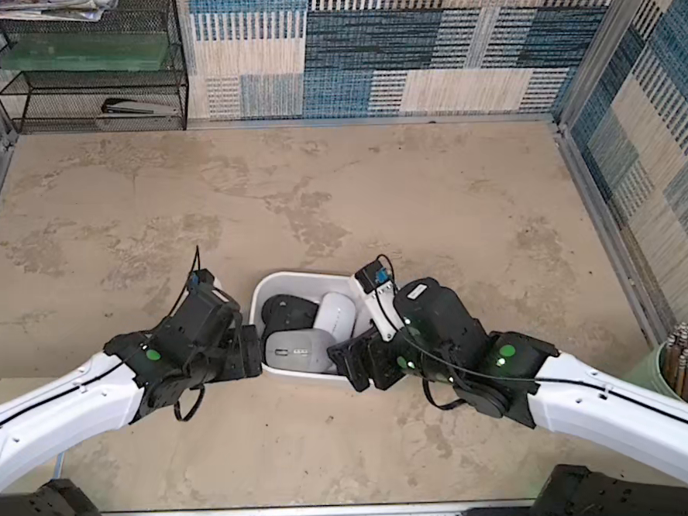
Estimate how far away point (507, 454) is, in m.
0.82
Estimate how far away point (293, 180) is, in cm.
113.6
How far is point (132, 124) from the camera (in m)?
1.10
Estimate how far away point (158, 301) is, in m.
0.98
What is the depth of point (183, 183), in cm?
115.3
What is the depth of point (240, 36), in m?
1.11
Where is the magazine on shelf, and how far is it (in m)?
(20, 1), 0.935 m
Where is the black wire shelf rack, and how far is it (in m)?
(60, 46), 0.998 m
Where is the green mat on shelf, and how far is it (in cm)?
(47, 53), 99.8 cm
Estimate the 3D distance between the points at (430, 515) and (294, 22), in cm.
82.0
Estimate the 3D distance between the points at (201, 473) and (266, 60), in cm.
73.1
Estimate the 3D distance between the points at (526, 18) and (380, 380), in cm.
74.8
